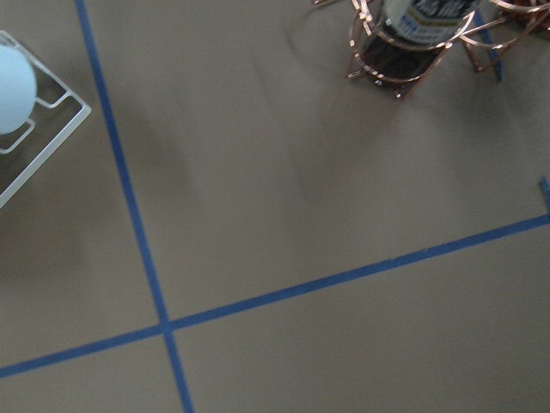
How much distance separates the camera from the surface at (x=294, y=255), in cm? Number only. 39
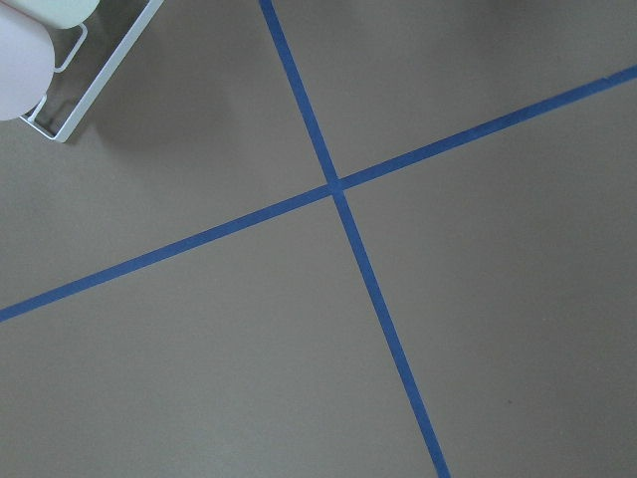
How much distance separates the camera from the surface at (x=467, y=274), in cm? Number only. 38
